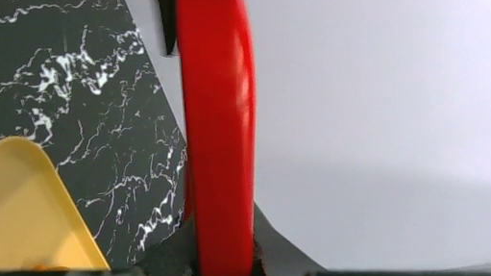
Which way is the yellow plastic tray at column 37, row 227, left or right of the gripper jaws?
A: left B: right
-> A
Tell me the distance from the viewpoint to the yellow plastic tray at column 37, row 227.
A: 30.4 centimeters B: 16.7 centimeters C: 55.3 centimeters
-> A
